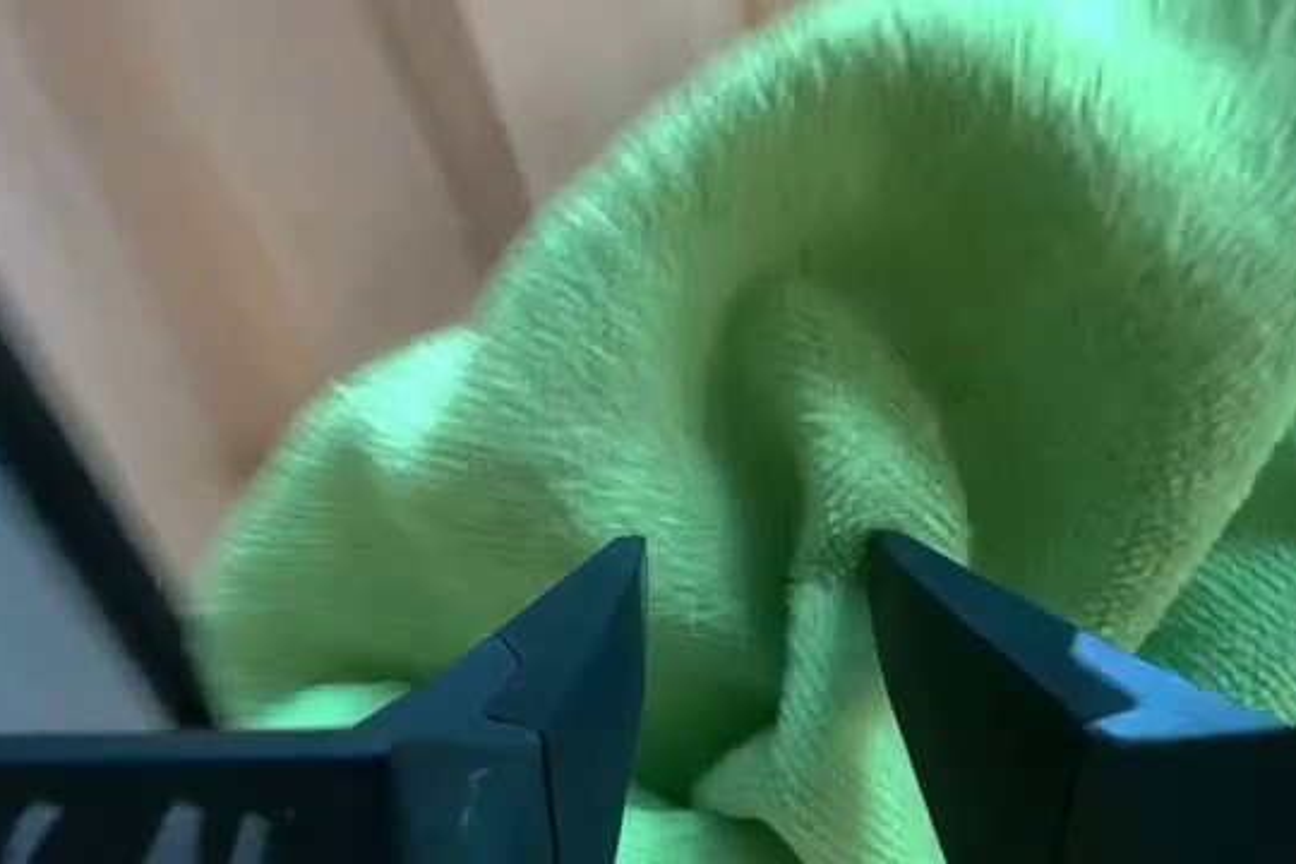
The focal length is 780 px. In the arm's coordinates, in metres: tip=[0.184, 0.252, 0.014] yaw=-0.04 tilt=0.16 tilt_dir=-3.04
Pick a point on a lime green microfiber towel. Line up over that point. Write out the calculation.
Lime green microfiber towel: pixel (985, 284)
Going straight down, the gripper lands at: (765, 546)
Error right in the picture ≈ 0.026 m
Error up in the picture ≈ 0.038 m
Picture right, in the arm's axes = (cos(yaw), sin(yaw)) = (cos(-0.04), sin(-0.04)) = (0.999, -0.040)
Picture up, in the arm's axes = (-sin(yaw), cos(yaw)) = (0.040, 0.999)
Move = error right × picture right + error up × picture up = 0.026 × (0.999, -0.040) + 0.038 × (0.040, 0.999) = (0.027, 0.037) m
Target = tip + move = (0.184, 0.252) + (0.027, 0.037) = (0.211, 0.289) m
Length of the move = √(0.027² + 0.037²) = 0.046 m
Lined up to begin with (within 0.02 m)? 0.046 ≥ 0.02, so no
